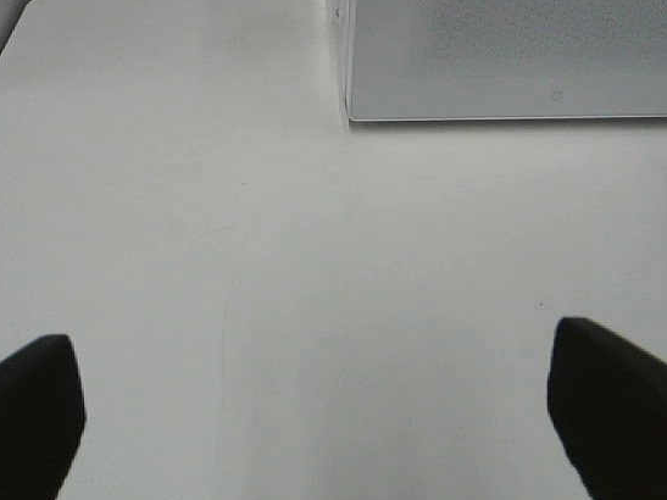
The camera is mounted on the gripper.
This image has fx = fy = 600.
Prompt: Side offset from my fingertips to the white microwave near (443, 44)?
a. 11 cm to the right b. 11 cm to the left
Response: a

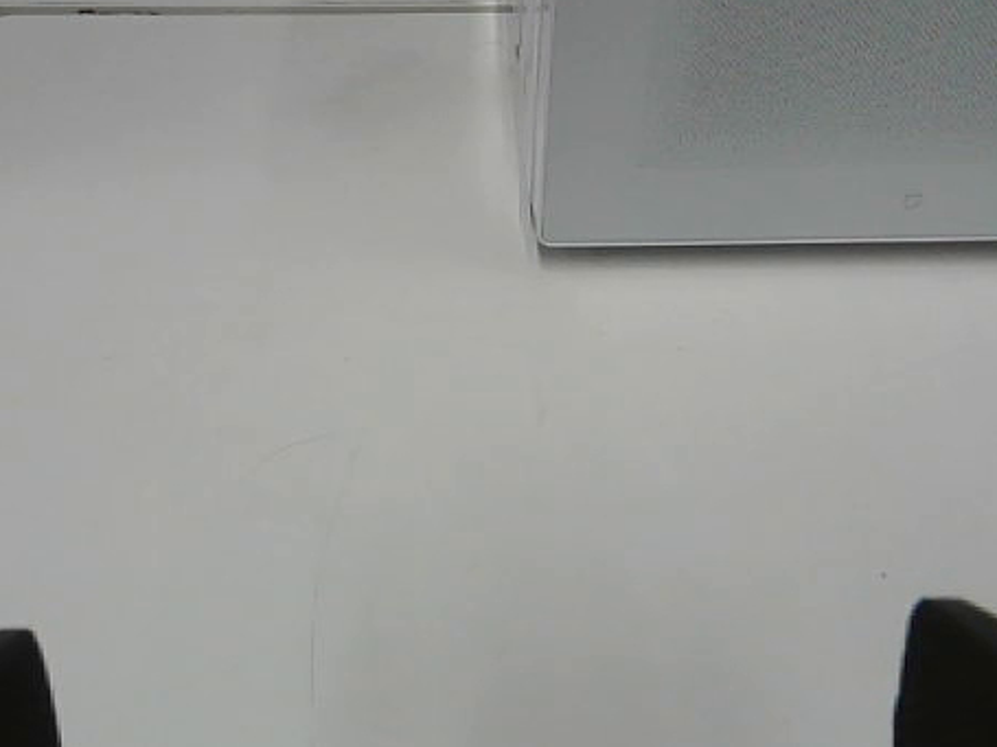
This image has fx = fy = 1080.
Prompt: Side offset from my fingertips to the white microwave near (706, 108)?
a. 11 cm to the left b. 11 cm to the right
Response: b

